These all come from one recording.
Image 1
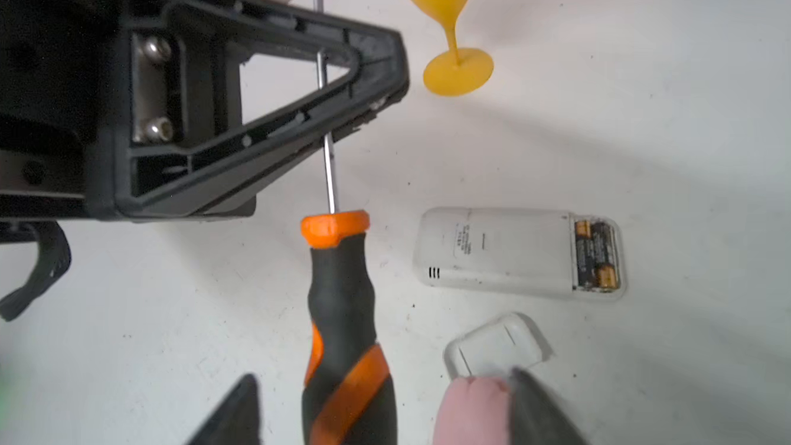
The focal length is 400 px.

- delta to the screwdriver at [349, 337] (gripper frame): Left: 1 cm / up: 0 cm / forward: 1 cm.
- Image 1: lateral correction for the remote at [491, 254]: Right.
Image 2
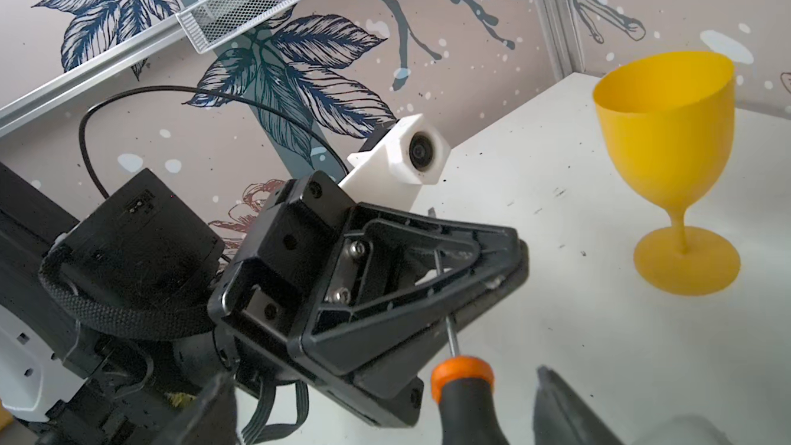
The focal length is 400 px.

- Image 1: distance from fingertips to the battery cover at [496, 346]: 18 cm.
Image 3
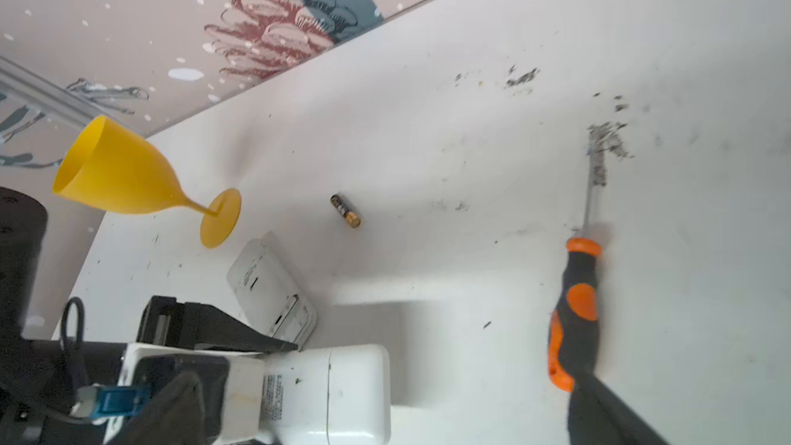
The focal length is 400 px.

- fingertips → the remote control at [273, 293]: 30 cm.
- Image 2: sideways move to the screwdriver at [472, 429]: Right: 2 cm.
